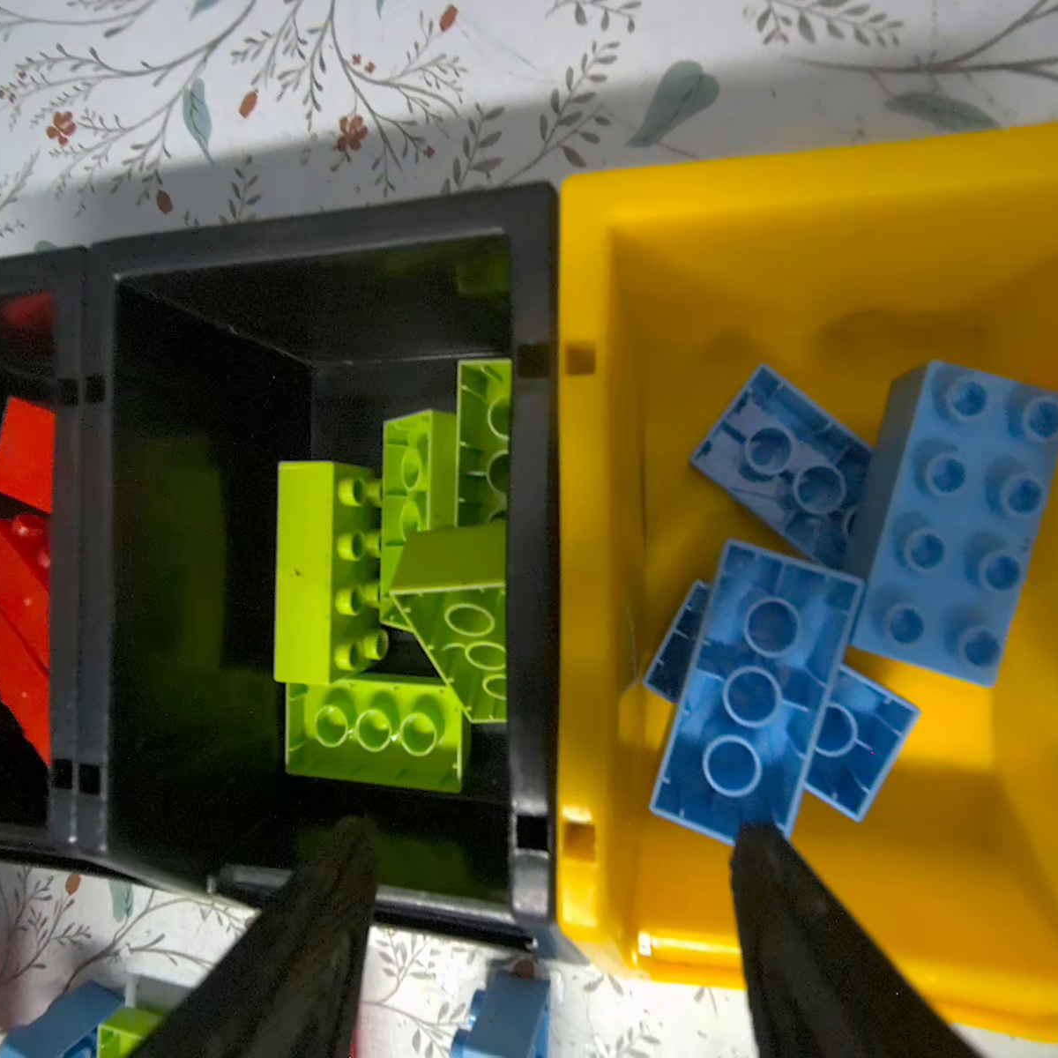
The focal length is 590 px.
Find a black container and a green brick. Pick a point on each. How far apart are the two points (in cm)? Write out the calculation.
Black container: at (265, 336), depth ≈ 18.8 cm
Green brick: at (371, 729), depth ≈ 20.1 cm
Difference in the image plane ≈ 12.4 cm
Depth difference = 20.1 - 18.8 = 1.3 cm
Total distance = √(difference in the image plane² + depth difference²) = √(12.4² + 1.3²) = 12.5 cm
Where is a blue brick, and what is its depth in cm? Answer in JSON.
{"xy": [777, 453], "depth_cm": 16.7}
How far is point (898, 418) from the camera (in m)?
0.143
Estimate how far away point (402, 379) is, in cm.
21.2
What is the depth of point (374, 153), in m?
0.218
